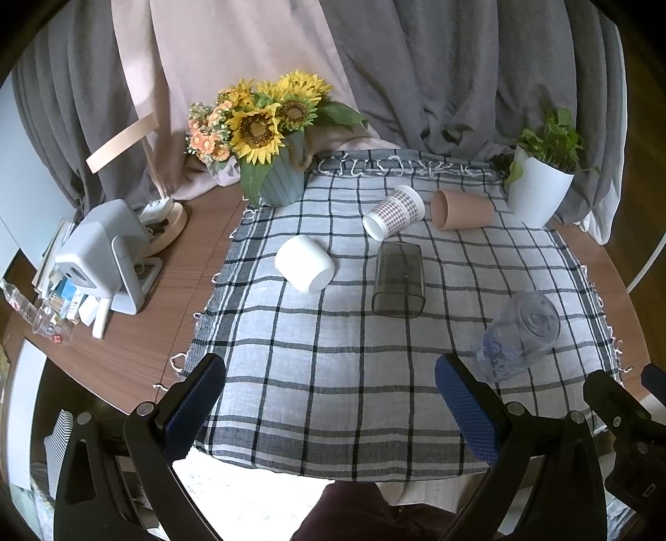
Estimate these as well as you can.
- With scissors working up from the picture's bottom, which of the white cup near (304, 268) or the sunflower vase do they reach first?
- the white cup
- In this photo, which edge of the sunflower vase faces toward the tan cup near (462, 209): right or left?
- right
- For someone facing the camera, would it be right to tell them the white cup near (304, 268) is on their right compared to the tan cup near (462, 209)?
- yes
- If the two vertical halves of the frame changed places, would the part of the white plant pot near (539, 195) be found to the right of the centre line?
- no
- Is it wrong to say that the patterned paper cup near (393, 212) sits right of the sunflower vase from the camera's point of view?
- no
